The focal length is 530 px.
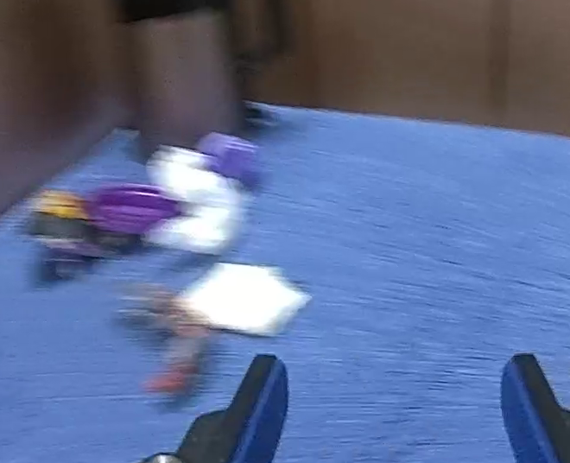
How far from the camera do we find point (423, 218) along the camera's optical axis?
0.434 m

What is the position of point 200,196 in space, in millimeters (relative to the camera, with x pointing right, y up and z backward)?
(-74, 30, -462)

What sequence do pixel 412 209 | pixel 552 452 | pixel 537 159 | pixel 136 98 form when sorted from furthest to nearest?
pixel 136 98
pixel 537 159
pixel 412 209
pixel 552 452

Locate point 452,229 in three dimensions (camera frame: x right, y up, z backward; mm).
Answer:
(135, 2, -415)

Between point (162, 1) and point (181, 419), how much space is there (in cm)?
39.5

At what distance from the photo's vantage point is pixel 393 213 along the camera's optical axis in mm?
447

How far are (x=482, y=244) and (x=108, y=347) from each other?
293mm

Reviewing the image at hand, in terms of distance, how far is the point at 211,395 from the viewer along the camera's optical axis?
31.6 cm

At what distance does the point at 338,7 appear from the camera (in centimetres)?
117.4

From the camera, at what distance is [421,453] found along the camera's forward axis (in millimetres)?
257

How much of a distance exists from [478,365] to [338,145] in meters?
0.330

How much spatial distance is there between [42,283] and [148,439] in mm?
207

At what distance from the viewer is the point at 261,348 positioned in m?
0.341

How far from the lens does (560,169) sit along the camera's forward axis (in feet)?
1.545

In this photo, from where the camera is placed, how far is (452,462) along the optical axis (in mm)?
248

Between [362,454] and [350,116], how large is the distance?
17.85 inches

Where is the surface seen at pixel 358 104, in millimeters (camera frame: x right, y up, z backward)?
(179, 319, -1296)

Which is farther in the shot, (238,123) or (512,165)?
(238,123)

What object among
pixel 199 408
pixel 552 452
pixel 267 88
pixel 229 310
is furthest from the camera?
pixel 267 88

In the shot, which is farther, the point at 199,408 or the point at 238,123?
the point at 238,123

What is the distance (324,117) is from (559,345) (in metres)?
0.424

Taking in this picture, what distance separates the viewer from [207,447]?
86 mm
